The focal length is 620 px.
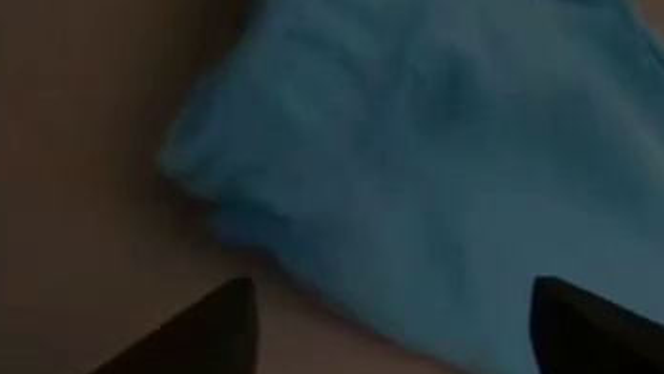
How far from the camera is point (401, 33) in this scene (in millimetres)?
182

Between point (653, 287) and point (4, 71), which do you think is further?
point (653, 287)

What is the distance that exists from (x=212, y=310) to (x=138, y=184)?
6.6 cm

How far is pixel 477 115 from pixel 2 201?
13.9 centimetres

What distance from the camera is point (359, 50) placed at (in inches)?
6.79

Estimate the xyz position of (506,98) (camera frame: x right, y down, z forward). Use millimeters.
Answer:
(59, -30, 207)

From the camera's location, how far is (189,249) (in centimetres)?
15.0

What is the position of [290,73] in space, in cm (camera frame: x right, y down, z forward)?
(-1.0, -2.9, 15.7)

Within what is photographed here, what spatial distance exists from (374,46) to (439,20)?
0.097 ft

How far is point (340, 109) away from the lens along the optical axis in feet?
0.55

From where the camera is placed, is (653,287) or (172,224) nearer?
(172,224)

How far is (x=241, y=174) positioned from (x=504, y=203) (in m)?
0.10

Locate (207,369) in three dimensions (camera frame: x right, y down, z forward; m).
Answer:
(-0.015, 0.022, 0.074)

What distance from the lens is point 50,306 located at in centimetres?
13.2

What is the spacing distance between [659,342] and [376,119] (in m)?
0.11

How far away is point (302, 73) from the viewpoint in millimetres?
160

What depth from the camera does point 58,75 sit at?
0.448ft

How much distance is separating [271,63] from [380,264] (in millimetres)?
64

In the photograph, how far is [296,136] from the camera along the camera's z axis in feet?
0.52

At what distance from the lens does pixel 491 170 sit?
20.6 cm
